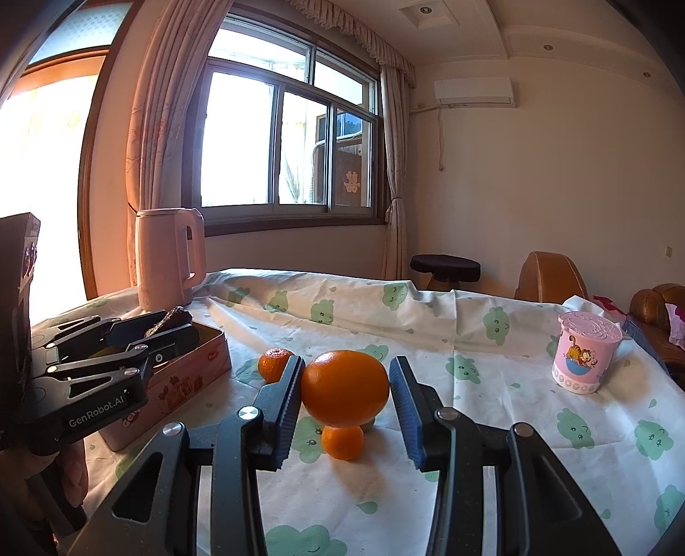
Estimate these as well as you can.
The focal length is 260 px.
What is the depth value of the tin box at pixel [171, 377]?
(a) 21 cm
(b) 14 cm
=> a
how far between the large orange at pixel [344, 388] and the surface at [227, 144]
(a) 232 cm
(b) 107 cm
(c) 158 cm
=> c
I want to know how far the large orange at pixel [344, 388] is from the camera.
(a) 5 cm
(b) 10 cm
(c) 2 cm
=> b
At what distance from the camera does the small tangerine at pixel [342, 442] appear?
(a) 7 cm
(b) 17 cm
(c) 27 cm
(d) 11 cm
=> b
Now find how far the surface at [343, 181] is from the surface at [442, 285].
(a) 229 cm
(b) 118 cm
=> b
